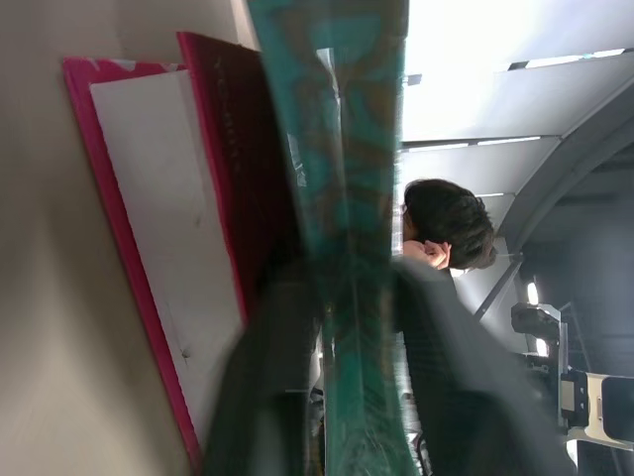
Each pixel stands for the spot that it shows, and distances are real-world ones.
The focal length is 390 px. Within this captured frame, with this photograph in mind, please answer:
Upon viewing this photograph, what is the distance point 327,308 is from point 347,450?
0.160 feet

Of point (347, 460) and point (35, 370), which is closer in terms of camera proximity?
point (35, 370)

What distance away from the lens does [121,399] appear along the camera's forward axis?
103mm

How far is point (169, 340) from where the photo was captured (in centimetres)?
11.8

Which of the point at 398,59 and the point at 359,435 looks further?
the point at 359,435

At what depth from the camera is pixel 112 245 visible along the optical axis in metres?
0.102

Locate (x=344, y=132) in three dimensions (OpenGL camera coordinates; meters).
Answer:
(0.005, 0.022, -0.080)

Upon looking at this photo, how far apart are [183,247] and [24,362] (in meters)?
0.043

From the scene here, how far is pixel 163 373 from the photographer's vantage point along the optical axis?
11.9 centimetres

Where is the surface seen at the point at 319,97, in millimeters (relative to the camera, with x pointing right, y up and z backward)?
(0, 28, -77)

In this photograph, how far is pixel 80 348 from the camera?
0.091 meters

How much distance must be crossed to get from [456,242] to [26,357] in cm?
90.3

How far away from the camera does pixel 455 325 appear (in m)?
0.068

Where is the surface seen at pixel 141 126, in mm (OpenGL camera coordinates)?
(-43, 28, -95)

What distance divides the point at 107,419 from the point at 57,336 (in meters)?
0.027

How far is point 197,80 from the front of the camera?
82mm

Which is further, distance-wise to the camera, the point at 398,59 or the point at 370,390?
the point at 370,390

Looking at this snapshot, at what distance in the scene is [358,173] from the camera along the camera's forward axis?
0.269ft

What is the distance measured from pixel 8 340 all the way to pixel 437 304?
0.083 metres

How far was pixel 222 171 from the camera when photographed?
8.9 cm

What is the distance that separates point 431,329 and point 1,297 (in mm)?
81
